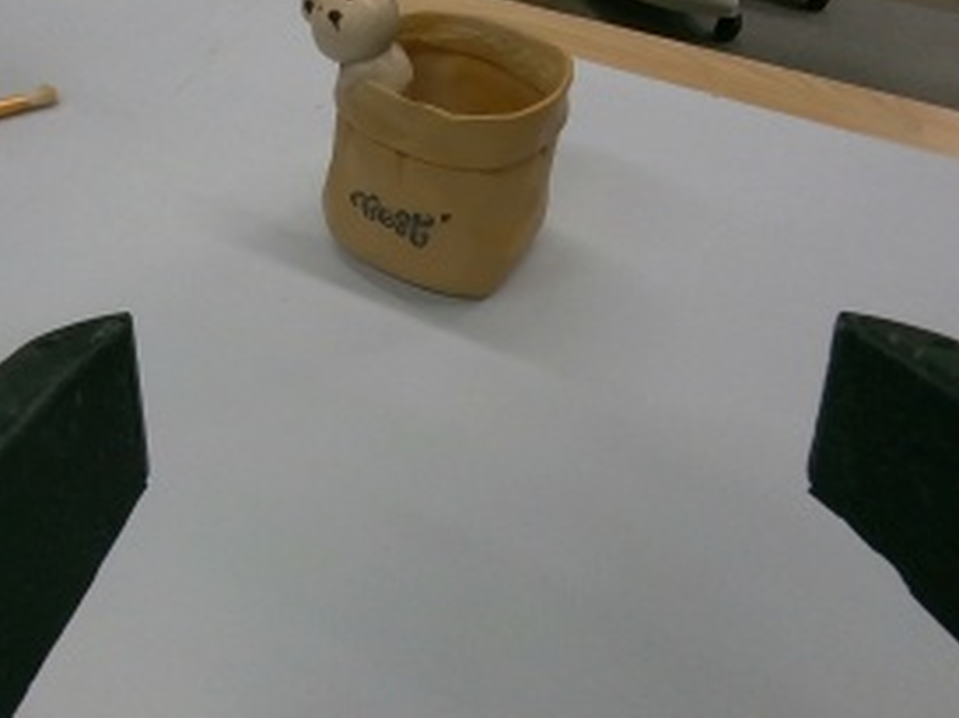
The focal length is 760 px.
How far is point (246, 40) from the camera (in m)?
0.419
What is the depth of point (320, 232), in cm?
30.2
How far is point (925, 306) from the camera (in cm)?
28.1
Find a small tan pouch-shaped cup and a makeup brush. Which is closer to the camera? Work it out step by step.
Small tan pouch-shaped cup: pixel (442, 148), depth: about 23.2 cm
Makeup brush: pixel (40, 96), depth: about 36.1 cm
Comparison: 23.2 < 36.1
Closer: small tan pouch-shaped cup
